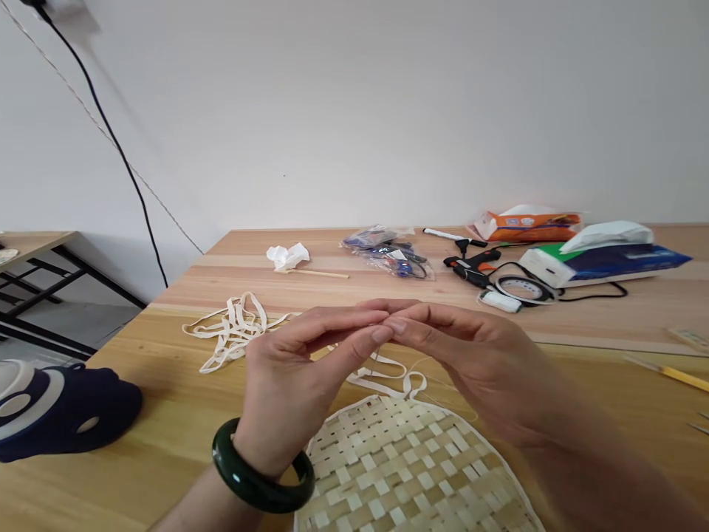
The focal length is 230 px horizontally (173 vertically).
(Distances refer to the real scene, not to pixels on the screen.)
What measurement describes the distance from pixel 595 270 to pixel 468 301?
0.685ft

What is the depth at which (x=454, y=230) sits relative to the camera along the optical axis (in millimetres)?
655

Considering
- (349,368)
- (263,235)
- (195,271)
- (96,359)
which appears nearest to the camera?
(349,368)

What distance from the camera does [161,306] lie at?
1.418ft

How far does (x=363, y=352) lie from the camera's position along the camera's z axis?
5.49 inches

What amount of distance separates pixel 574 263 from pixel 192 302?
0.705 meters

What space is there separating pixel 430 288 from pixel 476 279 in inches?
3.13

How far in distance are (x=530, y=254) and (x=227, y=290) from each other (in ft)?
1.990

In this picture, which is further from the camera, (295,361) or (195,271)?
(195,271)

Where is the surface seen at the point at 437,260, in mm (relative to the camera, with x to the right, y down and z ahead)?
(172, -18, 538)

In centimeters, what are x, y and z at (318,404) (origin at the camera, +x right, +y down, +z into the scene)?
(-2.0, 9.9, 12.3)

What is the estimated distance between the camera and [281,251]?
0.535 meters

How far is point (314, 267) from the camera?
53.3cm

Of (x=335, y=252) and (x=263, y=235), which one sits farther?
(x=263, y=235)

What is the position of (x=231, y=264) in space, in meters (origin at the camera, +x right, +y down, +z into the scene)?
(-0.320, -0.006, 0.560)

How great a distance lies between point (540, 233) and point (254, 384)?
66.7cm

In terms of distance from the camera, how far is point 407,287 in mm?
473

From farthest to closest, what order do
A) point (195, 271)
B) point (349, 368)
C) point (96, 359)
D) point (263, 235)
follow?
point (263, 235) > point (195, 271) > point (96, 359) > point (349, 368)

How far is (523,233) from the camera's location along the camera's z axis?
574mm

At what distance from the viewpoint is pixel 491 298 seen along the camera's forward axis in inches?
16.76

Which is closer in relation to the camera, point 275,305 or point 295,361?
point 295,361

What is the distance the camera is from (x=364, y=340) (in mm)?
142

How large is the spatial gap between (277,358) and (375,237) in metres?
0.428
